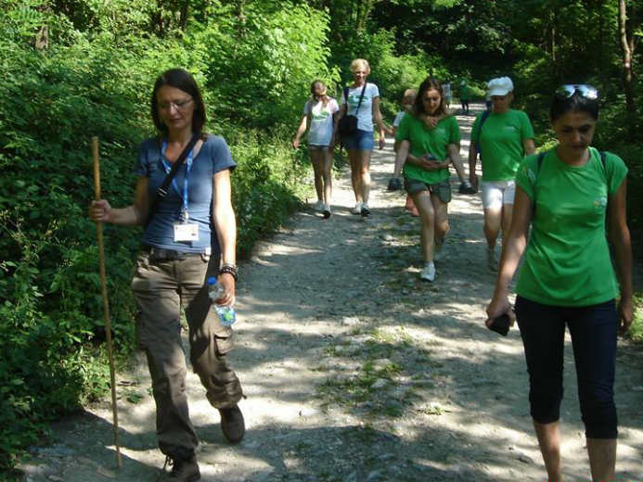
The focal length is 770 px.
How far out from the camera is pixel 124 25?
13460mm

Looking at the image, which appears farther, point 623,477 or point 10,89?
point 10,89

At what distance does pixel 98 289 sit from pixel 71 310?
0.84 feet

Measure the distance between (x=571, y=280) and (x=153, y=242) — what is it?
7.37 ft

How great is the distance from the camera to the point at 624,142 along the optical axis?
14.0 meters

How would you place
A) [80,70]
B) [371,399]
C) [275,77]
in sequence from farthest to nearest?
[275,77]
[80,70]
[371,399]

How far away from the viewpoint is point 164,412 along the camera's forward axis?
4.24 m

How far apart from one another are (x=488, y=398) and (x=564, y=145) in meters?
2.56

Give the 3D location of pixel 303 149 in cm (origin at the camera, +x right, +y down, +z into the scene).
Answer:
(-36, -187, 1567)

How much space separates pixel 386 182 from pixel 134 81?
6.77 m

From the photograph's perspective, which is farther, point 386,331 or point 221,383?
point 386,331

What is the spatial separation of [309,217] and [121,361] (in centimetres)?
626

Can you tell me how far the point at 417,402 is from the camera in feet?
18.0

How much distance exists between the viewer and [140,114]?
9.65 meters

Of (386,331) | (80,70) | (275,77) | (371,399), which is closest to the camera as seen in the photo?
(371,399)

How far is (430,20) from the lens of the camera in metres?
51.9

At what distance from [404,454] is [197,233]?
1.86 metres

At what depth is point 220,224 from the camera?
436 centimetres

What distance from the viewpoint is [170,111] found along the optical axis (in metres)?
4.18

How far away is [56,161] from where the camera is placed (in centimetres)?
711

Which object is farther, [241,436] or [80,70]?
[80,70]

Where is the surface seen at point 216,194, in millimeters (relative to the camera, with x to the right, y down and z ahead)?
(-596, -266, 4349)

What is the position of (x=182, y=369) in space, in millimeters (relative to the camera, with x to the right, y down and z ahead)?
(-773, 714, 4250)
